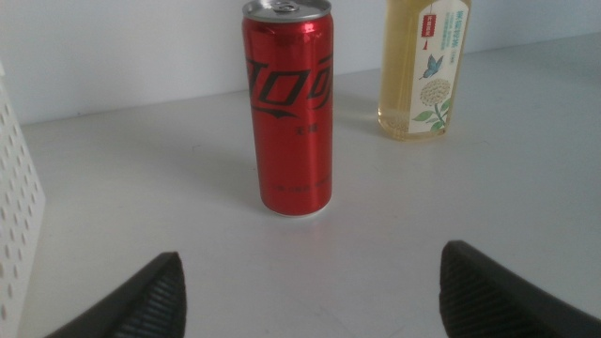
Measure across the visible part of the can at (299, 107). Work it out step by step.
Actual span ≈ 5.3 cm
Edges: (251, 107), (331, 107)
Apparent span = 331 − 251 = 80 px
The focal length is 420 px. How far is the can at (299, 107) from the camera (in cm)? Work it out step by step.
Distance = focal length × actual span ÷ apparent span = 420 × 5.3 ÷ 80 = 27.8 cm
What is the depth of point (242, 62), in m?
0.530
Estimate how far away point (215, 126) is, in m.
0.466
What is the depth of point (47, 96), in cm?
48.7
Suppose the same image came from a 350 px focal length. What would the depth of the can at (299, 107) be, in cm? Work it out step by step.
Distance = focal length × actual span ÷ apparent span = 350 × 5.3 ÷ 80 = 23.2 cm
